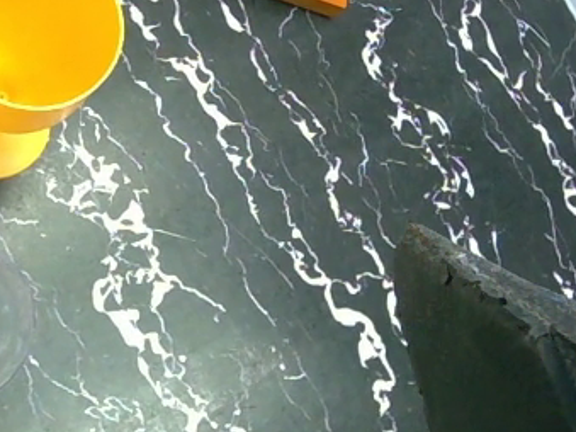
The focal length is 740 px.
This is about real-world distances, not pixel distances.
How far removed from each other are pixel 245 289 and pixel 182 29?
0.628ft

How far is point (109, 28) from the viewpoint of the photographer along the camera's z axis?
0.324m

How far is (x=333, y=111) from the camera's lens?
1.885 ft

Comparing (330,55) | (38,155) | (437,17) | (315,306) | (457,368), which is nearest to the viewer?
(457,368)

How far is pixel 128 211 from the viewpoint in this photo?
0.480 metres

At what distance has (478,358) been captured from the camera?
0.115 m

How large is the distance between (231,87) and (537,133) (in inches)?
11.68

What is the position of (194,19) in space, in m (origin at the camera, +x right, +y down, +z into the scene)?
(-0.069, -0.145, 0.529)

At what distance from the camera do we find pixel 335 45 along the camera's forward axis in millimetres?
587

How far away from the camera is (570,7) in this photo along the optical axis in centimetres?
73.2

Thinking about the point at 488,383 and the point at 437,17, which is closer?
the point at 488,383

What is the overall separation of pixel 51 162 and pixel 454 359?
1.262 ft

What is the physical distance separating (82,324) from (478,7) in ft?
1.470

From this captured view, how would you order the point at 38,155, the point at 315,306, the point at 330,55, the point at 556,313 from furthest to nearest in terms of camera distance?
1. the point at 330,55
2. the point at 315,306
3. the point at 38,155
4. the point at 556,313

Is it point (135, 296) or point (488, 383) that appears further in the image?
point (135, 296)

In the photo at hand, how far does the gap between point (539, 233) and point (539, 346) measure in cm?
58.8

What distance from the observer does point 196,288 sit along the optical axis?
1.623 feet

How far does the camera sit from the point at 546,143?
2.232 feet

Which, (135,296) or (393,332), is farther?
(393,332)

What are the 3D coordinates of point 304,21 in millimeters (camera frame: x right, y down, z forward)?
(13, -154, 576)

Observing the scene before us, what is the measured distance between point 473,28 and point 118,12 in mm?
426

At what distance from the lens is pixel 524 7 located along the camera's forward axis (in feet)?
2.299

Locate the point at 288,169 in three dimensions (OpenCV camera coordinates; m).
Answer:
(-0.002, -0.035, 0.546)
